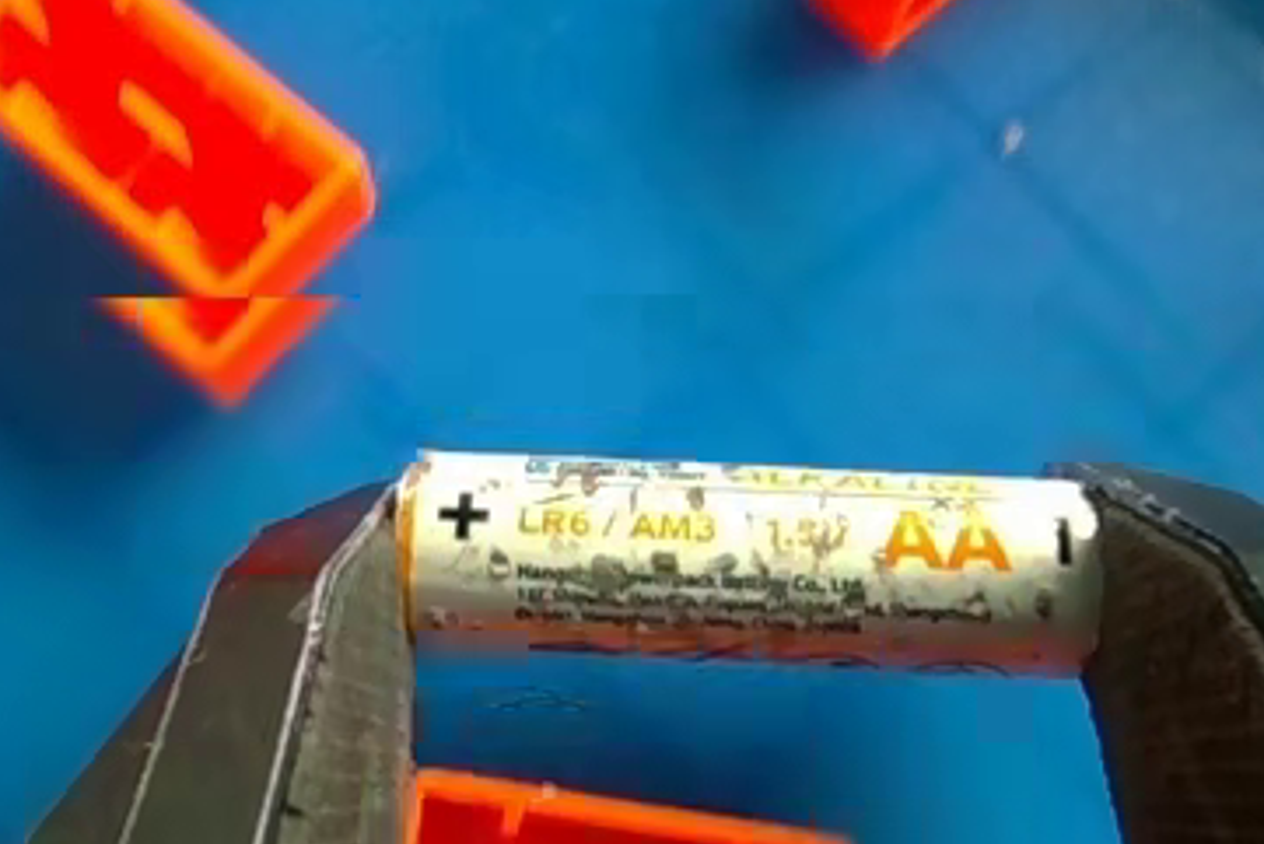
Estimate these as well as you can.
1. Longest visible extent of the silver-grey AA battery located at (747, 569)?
4.7 centimeters.
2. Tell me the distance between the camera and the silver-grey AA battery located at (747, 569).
9.4 centimeters.
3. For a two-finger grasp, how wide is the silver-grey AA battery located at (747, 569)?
1.3 centimeters.
